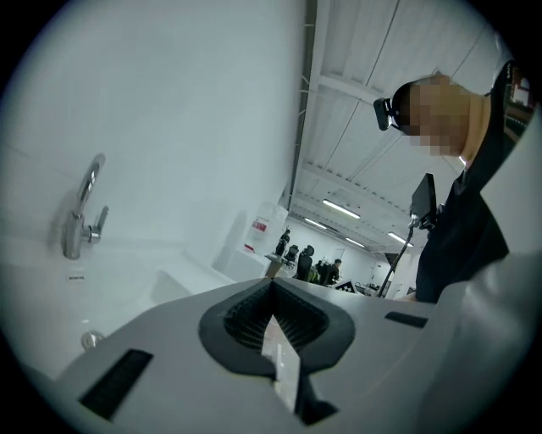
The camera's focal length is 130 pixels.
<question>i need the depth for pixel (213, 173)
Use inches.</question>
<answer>26.2 inches</answer>
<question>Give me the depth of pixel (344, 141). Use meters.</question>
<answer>1.813 meters</answer>
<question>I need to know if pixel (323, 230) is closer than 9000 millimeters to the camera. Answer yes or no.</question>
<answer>yes</answer>
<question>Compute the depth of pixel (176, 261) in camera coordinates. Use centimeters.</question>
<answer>50.8 centimeters</answer>
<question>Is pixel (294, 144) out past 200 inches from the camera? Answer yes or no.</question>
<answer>no</answer>
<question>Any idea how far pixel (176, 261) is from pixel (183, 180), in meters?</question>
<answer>0.380 meters</answer>
